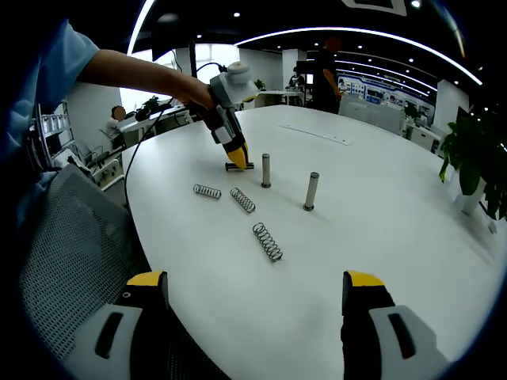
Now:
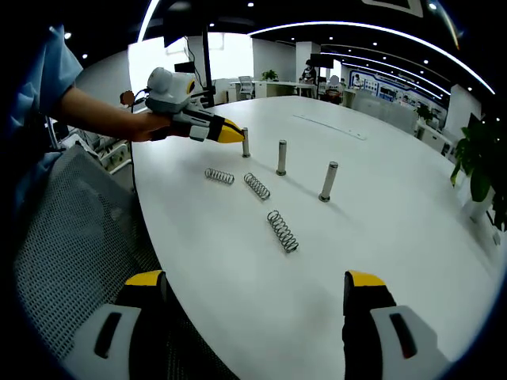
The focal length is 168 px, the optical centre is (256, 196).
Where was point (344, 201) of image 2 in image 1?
[329, 208]
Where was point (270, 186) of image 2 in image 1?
[255, 199]
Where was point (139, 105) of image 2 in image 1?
[129, 119]
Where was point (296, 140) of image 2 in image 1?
[281, 150]
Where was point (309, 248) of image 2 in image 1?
[294, 257]
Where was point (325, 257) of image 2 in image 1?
[310, 264]
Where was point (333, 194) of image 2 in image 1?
[318, 202]
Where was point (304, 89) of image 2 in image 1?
[292, 97]
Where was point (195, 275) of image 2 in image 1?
[187, 286]
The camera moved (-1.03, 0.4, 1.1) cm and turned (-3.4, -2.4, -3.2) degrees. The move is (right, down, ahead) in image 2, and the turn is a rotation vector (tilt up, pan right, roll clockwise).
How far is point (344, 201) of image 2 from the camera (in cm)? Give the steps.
Match in image 1: (329, 208)
Lens distortion: too large to triangulate
Estimated depth ≈ 22.1 cm
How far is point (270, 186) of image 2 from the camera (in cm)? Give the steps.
Match in image 1: (255, 199)
Lens distortion: small
Corrected for the turn = (255, 199) rotated by (3.4, 2.4, 3.2) degrees = (262, 189)
Disparity in x = 262 − 270 = -8 px, too small to triangulate
Estimated depth ≈ 25.0 cm
